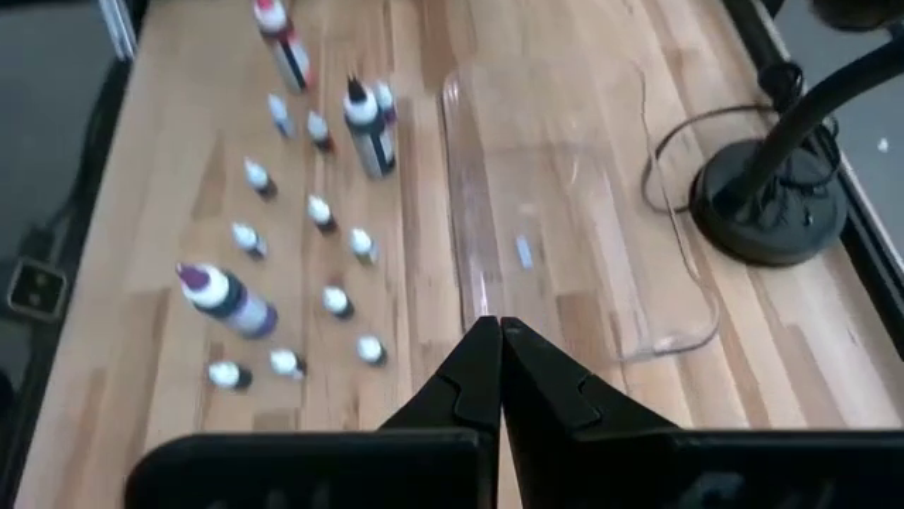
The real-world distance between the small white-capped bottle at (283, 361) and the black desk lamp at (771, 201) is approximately seventeen inches.
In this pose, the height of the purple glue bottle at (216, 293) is four inches.
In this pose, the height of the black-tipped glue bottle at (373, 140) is four inches.
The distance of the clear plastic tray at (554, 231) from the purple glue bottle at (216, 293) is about eleven inches.
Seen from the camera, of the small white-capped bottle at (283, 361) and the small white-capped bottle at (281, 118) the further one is the small white-capped bottle at (281, 118).
